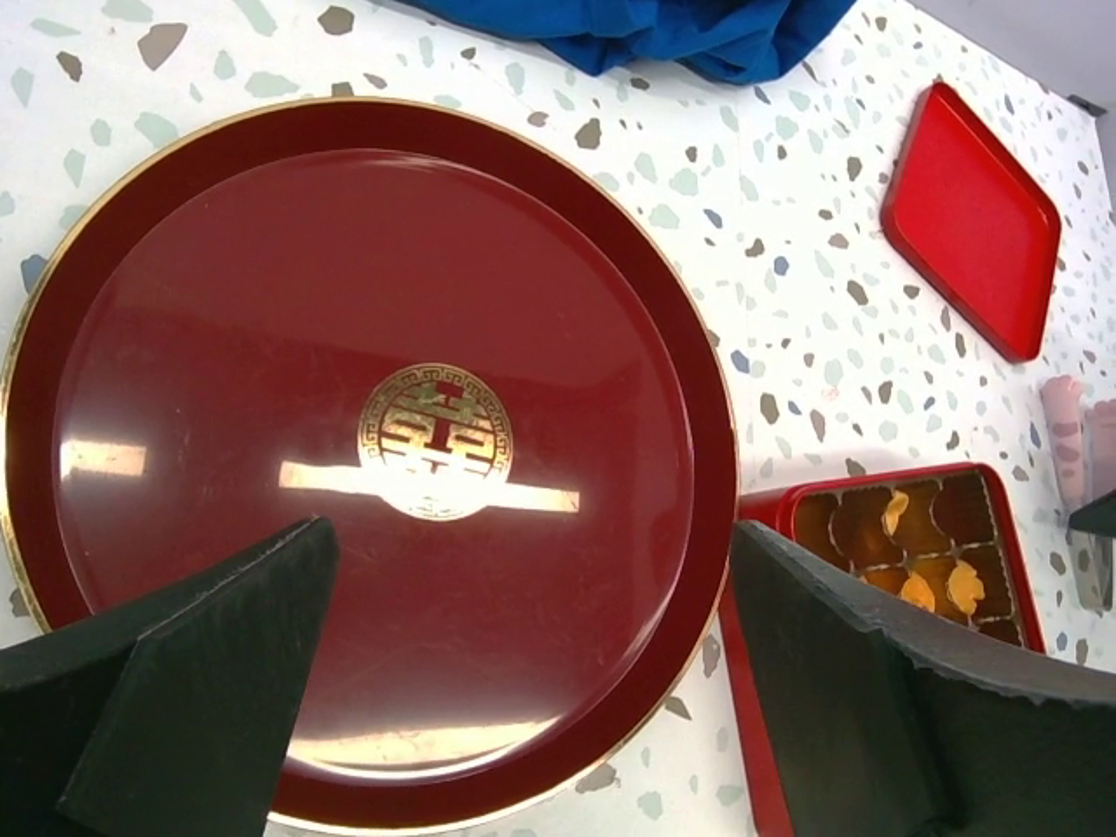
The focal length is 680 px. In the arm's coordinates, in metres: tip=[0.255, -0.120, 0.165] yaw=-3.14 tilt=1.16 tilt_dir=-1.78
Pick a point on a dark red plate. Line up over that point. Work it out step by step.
Dark red plate: at (367, 314)
Spot straight below the gripper: (381, 571)
Gap right in the image ≈ -0.016 m
Gap up in the image ≈ 0.110 m
Image right, in the arm's axes = (cos(yaw), sin(yaw)) = (cos(-3.14), sin(-3.14)) = (-1.000, -0.002)
Image up, in the arm's axes = (-sin(yaw), cos(yaw)) = (0.002, -1.000)
Move = gap right × image right + gap up × image up = -0.016 × (-1.000, -0.002) + 0.110 × (0.002, -1.000) = (0.016, -0.110) m
New position = tip + move = (0.255, -0.120) + (0.016, -0.110) = (0.271, -0.230) m
Distance to move = √(0.016² + (-0.110)²) = 0.111 m
Lined up already (within 0.02 m)? 0.111 ≥ 0.02, so no
